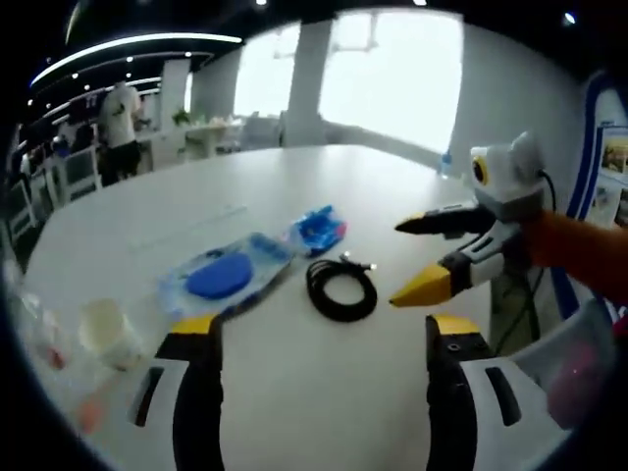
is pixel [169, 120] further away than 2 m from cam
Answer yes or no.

yes

